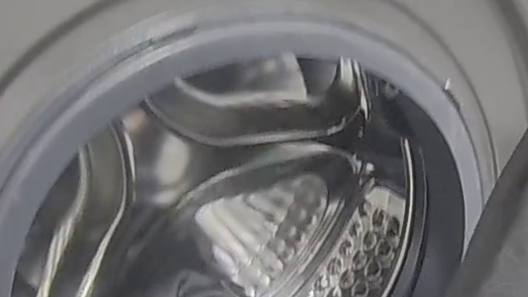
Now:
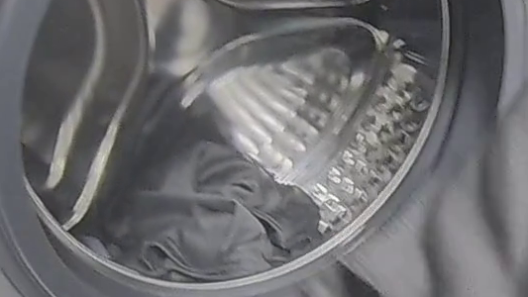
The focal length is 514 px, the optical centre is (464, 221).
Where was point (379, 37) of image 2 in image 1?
[355, 162]
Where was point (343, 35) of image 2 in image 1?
[319, 162]
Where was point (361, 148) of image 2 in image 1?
[337, 274]
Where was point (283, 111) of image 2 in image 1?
[262, 238]
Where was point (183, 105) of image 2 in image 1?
[166, 231]
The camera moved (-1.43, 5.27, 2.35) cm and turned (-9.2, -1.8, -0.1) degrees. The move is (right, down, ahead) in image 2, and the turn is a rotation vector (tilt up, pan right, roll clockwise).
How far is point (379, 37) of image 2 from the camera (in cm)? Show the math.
Same point in image 1: (355, 162)
Lens distortion: too large to triangulate
Estimated depth ≈ 60.1 cm
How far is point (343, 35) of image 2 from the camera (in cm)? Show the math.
Same point in image 1: (319, 162)
Lens distortion: too large to triangulate
Estimated depth ≈ 58.4 cm
